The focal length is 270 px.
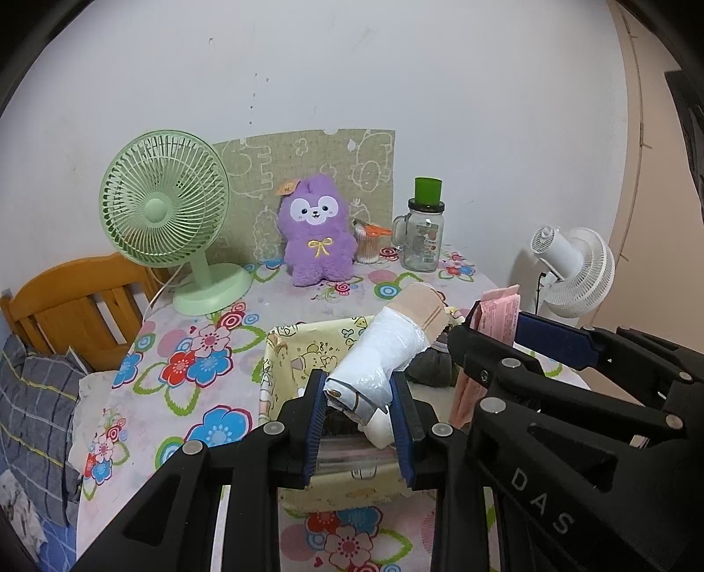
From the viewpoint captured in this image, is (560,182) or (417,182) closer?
(417,182)

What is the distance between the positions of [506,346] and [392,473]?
103 millimetres

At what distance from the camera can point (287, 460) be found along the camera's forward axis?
0.07 meters

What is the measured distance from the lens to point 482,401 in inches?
2.40

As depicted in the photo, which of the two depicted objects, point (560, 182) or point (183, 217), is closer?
point (183, 217)

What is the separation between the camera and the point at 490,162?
565 mm

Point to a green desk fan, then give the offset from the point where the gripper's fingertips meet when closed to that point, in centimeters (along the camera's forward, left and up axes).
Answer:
(164, 211), offset (15.1, 25.5, 16.4)

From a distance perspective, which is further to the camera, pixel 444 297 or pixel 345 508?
pixel 444 297

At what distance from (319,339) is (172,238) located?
10.55 inches

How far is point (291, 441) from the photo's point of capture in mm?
73

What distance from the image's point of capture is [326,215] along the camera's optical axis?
478mm

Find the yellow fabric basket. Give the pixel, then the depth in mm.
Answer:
(281, 352), 248 mm

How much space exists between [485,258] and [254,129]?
698 millimetres

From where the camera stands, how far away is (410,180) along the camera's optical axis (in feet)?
1.85

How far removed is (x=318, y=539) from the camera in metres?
0.17

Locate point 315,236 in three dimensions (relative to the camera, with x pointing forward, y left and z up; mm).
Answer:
(470, 70, 127)

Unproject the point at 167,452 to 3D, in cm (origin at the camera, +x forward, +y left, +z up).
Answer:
(22.0, 21.3, -16.6)

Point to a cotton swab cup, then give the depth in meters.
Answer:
(367, 244), 0.544 meters

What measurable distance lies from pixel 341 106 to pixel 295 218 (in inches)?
10.29

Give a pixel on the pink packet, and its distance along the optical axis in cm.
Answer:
(499, 317), 12.0 cm

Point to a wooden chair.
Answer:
[74,299]

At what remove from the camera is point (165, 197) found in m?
0.27

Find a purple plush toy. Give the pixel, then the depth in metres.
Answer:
(317,231), 0.470 metres
